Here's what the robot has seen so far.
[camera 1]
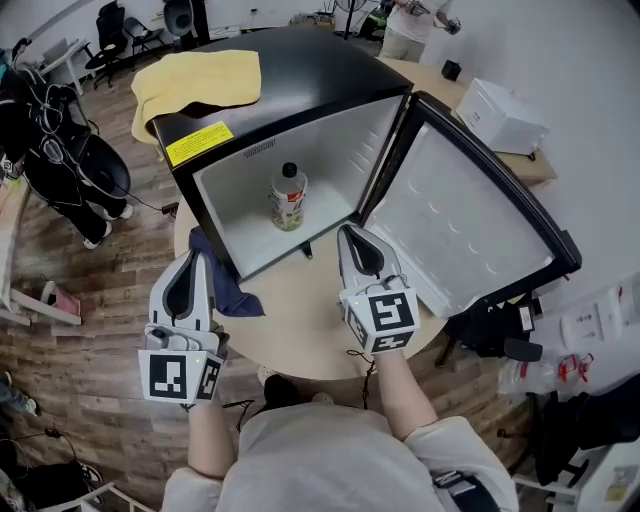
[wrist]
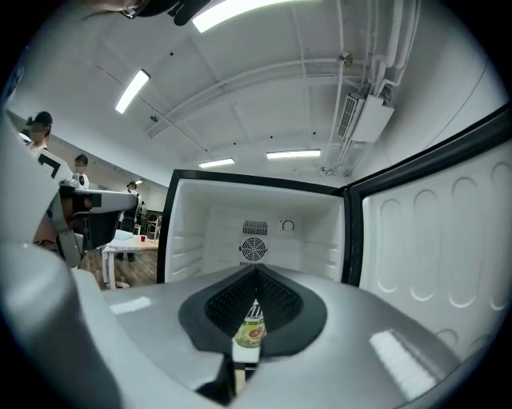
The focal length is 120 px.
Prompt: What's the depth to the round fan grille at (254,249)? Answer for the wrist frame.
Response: Approximately 41.2 cm.

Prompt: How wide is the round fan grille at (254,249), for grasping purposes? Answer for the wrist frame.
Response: Approximately 8.3 cm.

